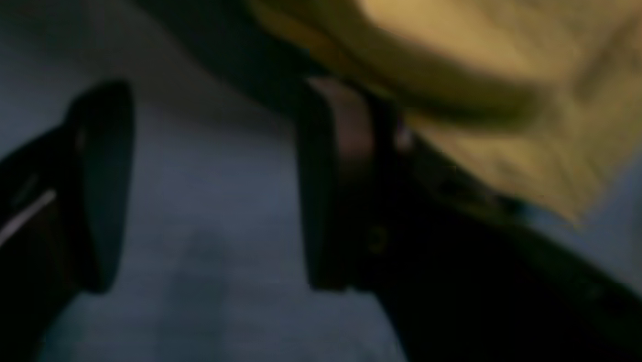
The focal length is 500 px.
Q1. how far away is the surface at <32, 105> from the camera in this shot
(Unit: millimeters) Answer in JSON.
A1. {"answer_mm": 133}

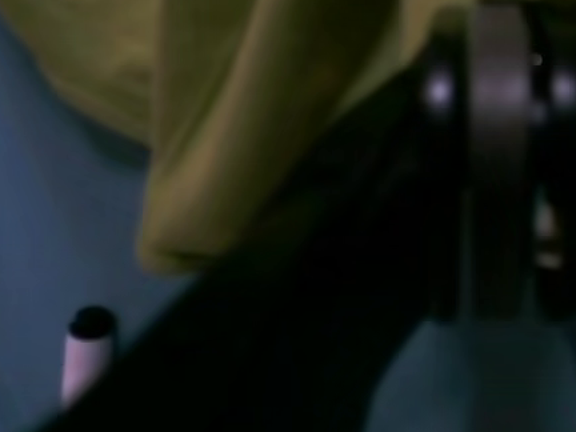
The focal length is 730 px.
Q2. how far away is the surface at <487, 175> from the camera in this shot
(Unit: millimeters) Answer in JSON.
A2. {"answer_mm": 93}

